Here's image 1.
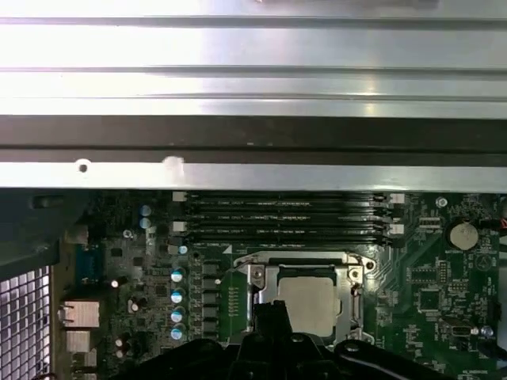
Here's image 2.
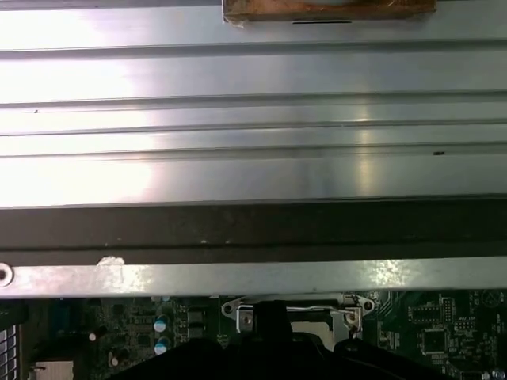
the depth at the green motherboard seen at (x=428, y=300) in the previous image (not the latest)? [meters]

0.229

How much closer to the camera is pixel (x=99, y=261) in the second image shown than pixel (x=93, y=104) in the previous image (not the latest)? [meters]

0.192

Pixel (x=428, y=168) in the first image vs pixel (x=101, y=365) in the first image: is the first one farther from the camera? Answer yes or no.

No

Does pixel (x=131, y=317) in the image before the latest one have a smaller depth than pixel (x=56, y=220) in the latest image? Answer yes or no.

No

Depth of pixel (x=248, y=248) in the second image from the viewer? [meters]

0.063

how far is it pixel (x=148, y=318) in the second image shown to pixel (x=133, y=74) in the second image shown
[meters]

0.178

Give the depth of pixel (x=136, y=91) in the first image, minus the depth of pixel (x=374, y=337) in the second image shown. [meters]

0.043

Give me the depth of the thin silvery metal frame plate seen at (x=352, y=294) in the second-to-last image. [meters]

0.222

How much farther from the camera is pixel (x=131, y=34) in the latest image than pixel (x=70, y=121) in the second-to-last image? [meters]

0.158

